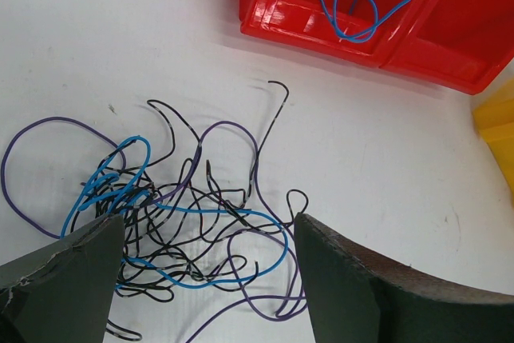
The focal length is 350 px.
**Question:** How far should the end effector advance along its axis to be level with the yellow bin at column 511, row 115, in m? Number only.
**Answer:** 0.170

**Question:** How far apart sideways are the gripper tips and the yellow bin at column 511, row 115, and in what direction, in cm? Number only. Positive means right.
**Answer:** 28.0

